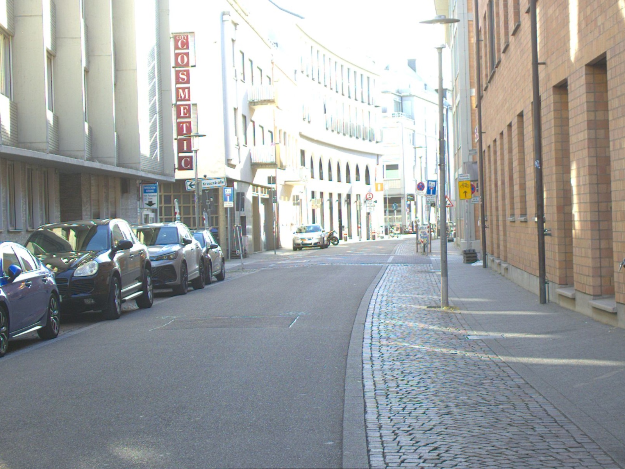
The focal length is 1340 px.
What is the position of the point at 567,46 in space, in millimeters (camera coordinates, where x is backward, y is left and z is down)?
(-20948, -3997, -2926)

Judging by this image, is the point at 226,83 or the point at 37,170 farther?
the point at 226,83

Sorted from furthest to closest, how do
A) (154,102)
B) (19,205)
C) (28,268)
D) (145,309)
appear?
(154,102), (19,205), (145,309), (28,268)

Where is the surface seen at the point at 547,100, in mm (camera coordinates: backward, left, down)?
(-21928, -3846, -2177)

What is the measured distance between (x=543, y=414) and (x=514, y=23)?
2177cm

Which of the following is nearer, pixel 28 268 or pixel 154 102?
pixel 28 268

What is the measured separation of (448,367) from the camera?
13496 millimetres

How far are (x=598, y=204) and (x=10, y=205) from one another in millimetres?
13630

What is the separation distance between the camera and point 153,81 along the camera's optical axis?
43.0 metres

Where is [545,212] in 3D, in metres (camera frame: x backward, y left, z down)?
(-24.83, -4.32, -0.40)

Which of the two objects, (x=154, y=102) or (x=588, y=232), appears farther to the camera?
(x=154, y=102)

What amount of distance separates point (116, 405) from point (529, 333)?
796cm

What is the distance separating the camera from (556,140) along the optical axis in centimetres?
2246

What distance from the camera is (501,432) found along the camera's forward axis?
9272mm

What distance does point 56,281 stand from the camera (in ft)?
60.3

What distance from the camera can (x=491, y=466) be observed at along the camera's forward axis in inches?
317

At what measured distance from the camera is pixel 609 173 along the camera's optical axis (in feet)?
60.0

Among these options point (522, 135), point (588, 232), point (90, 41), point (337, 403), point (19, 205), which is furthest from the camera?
point (90, 41)

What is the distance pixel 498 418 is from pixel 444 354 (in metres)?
5.03

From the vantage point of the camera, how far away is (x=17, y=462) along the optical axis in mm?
8336

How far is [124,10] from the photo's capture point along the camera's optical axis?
132ft

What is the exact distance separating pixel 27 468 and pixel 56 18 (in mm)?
22800

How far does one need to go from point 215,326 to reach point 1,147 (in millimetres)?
8739
